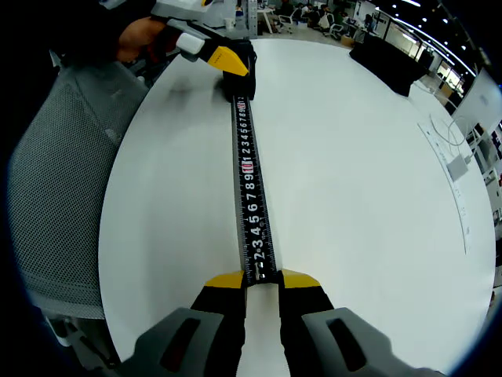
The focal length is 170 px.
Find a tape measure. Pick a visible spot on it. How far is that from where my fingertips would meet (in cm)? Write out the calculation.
Where the fingertips would meet: at (262, 268), depth ≈ 12.5 cm
Tape measure: at (253, 225), depth ≈ 12.6 cm
Ahead = object depth - fingertip depth = 12.6 - 12.5 = 0.1 cm
Right of the fingertips ≈ -0.7 cm
Down from the fingertips ≈ -3.6 cm
Total distance = √(ahead² + right² + down²) = √(0.1² + (-0.7)² + (-3.6)²) = 3.7 cm
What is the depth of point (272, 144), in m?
0.17
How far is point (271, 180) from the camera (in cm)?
15.7
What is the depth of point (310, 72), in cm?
25.3
